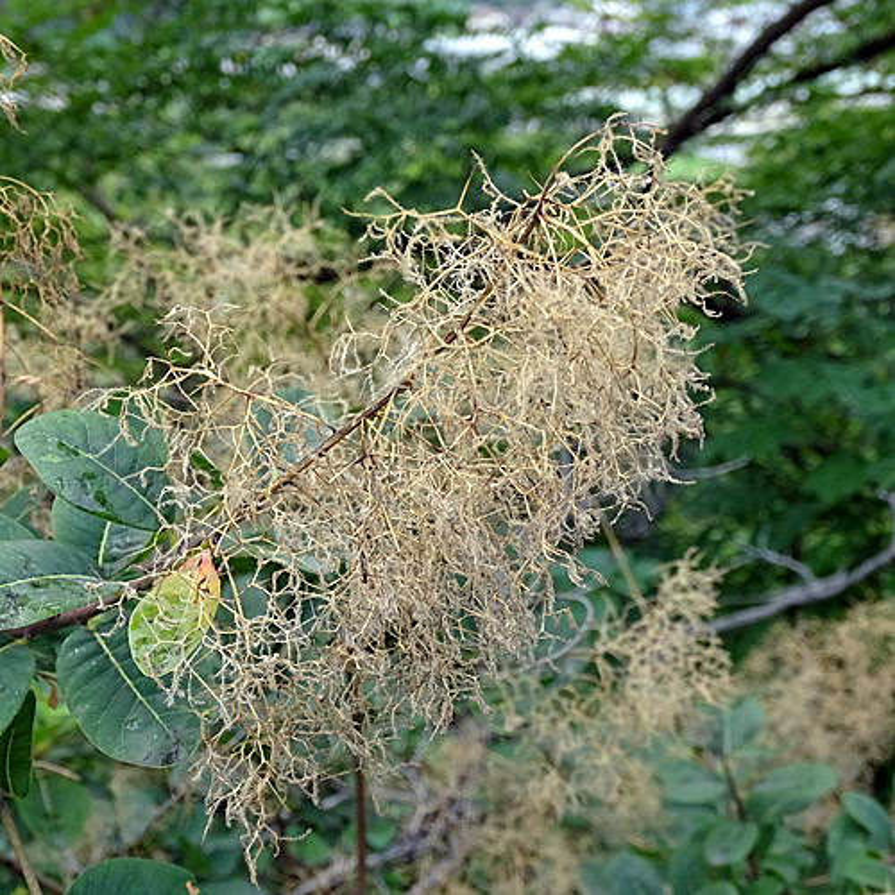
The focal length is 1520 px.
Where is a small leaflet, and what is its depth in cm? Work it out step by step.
Pixel: (174, 616)
Edges: (140, 670), (210, 552)
Span in the image = sqrt((210 - 140)**2 + (670 - 552)**2) = 137 px
Actual span ~ 3.9 cm
Depth = focal length * actual span / span in the image = 1520 * 3.9 / 137 = 43.3 cm
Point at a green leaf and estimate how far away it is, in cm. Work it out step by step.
Pixel: (99, 464)
Edges: (22, 426), (160, 494)
Span in the image = sqrt((160 - 22)**2 + (494 - 426)**2) = 154 px
Actual span ~ 4.9 cm
Depth = focal length * actual span / span in the image = 1520 * 4.9 / 154 = 48.4 cm
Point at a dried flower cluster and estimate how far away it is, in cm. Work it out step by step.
Pixel: (437, 460)
Edges: (206, 767), (722, 181)
Span in the image = sqrt((722 - 206)**2 + (767 - 181)**2) = 781 px
Actual span ~ 22.4 cm
Depth = focal length * actual span / span in the image = 1520 * 22.4 / 781 = 43.6 cm
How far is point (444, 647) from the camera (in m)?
0.437
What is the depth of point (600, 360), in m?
0.421
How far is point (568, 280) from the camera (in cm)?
41.8
